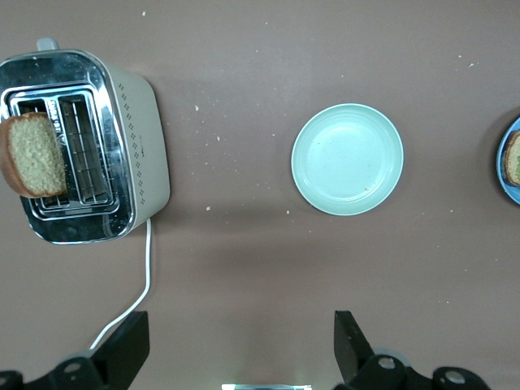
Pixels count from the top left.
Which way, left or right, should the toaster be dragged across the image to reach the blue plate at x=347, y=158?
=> Right
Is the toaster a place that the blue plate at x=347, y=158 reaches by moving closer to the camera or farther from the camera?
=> Closer
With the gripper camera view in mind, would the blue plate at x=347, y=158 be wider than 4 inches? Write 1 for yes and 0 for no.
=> 1
